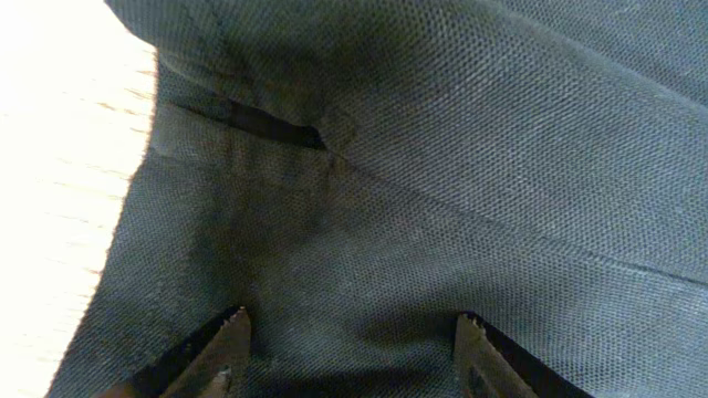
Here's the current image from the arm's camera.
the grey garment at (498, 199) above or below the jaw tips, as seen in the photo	Above.
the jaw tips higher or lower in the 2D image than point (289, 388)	Higher.
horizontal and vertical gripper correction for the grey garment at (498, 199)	36 millimetres to the right, 34 millimetres up.
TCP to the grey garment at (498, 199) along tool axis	8 millimetres.
